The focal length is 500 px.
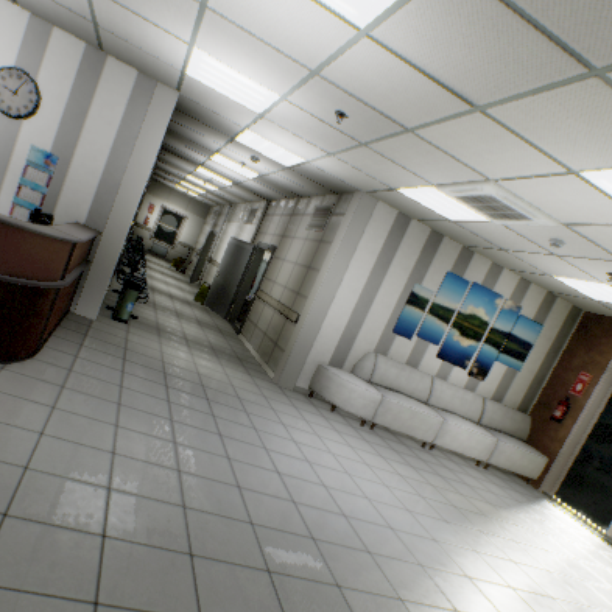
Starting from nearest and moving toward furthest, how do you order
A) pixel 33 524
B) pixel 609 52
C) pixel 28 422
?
pixel 33 524 < pixel 609 52 < pixel 28 422

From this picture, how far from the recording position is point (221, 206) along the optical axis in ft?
70.1

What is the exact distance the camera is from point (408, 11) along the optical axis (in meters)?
3.09

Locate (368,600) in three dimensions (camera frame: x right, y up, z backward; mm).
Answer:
(395, -1881, -3009)

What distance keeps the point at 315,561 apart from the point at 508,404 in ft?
24.3

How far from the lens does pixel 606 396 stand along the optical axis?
28.7ft

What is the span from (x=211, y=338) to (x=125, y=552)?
23.5ft

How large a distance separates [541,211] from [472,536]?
3405 mm

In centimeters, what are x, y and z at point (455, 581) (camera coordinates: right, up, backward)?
(118, -220, -382)

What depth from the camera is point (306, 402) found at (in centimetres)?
770

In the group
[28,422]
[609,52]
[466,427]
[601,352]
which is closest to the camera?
[609,52]

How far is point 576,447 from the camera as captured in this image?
8792mm

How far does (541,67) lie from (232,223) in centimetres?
1494

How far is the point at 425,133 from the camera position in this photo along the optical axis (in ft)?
15.4

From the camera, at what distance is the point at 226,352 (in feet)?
29.0

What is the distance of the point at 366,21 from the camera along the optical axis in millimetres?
3361

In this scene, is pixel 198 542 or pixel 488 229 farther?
pixel 488 229

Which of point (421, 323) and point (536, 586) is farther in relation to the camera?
point (421, 323)

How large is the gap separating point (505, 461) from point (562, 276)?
10.7 ft

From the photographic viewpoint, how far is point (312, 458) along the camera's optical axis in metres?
5.22

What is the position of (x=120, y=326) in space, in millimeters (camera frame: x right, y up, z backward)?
(-2789, -333, -7311)

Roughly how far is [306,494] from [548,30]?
356 cm

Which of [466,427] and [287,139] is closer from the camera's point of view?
[287,139]
